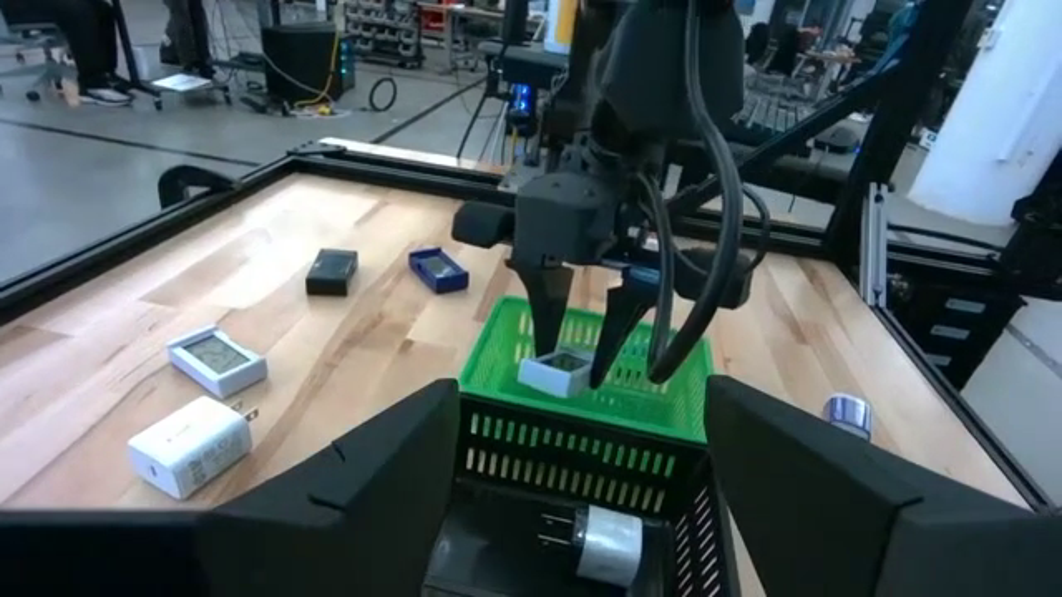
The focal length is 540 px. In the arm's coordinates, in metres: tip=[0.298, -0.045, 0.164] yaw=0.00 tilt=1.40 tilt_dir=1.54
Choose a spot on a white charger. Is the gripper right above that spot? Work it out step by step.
White charger: pixel (193, 445)
Where the gripper would land: below the image
Error right in the image ≈ -0.170 m
Error up in the image ≈ 0.118 m
Image right, in the arm's axes = (cos(yaw), sin(yaw)) = (cos(0.00), sin(0.00)) = (1.000, 0.000)
Image up, in the arm's axes = (-sin(yaw), cos(yaw)) = (0.000, 1.000)
Move = error right × image right + error up × image up = -0.170 × (1.000, 0.000) + 0.118 × (0.000, 1.000) = (-0.170, 0.118) m
New position = tip + move = (0.298, -0.045) + (-0.170, 0.118) = (0.128, 0.073) m
Distance to move = √((-0.170)² + 0.118²) = 0.207 m
Lined up (within 0.02 m)? 0.207 ≥ 0.02, so no
